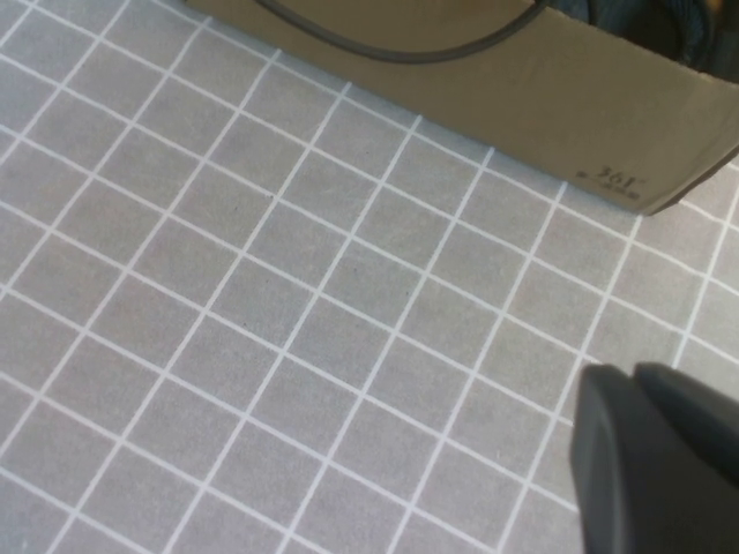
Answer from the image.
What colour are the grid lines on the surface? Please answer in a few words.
White or off-white

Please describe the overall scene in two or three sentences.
The photo shows a grey surface marked with a grid of pale lines, viewed from above. A brown cardboard box stands along the upper edge with a dark cable draped across its side. A dark, blurred object occupies the lower right corner.

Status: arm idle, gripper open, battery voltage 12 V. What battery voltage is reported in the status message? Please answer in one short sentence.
The reported battery voltage is 12 V.

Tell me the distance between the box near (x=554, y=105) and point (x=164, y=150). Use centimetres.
Approx. 21.9 cm

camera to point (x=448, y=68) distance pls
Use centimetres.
Approx. 38.2 cm

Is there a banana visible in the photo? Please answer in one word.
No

